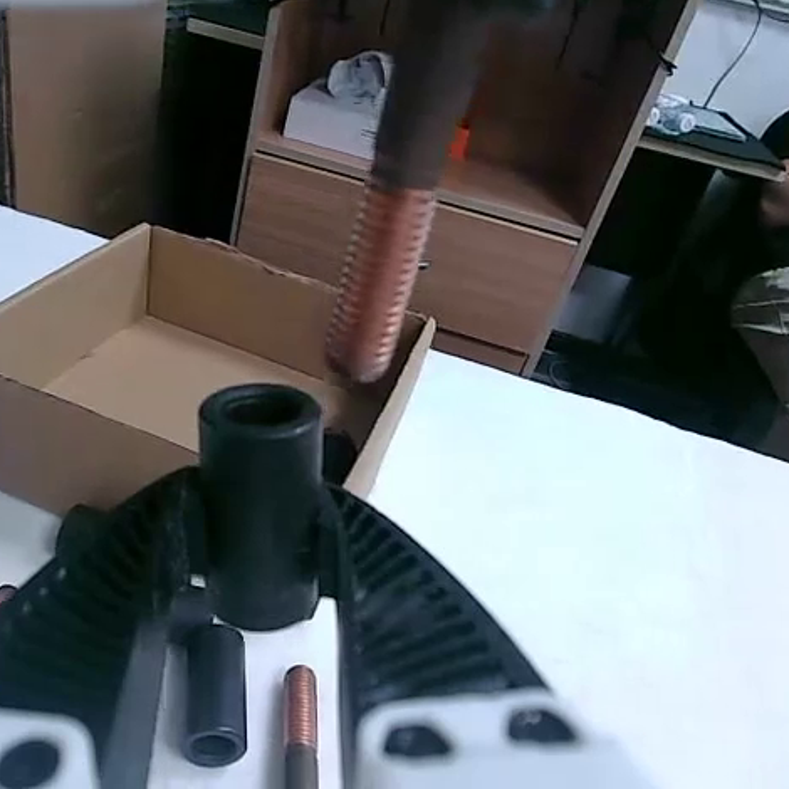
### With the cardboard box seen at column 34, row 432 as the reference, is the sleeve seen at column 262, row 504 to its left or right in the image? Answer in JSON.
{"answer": "right"}

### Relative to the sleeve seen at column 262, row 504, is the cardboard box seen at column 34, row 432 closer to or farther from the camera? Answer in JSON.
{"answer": "farther"}

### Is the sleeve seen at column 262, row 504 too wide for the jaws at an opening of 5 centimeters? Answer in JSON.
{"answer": false}

